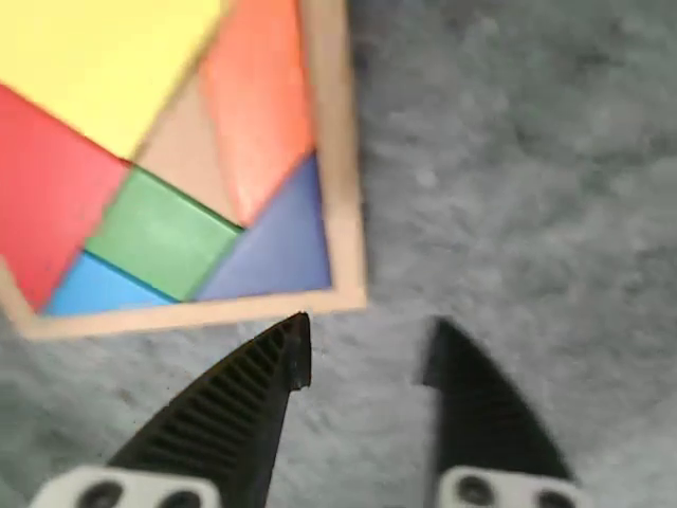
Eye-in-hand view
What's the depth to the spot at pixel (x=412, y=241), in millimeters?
about 163 mm

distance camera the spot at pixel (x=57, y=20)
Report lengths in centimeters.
about 12.3 cm

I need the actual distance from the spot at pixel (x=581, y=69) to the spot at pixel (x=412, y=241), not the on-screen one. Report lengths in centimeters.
about 7.0 cm

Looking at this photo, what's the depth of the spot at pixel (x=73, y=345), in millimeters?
about 192 mm

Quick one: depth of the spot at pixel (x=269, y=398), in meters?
about 0.096 m

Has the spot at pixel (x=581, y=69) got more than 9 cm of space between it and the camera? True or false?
true

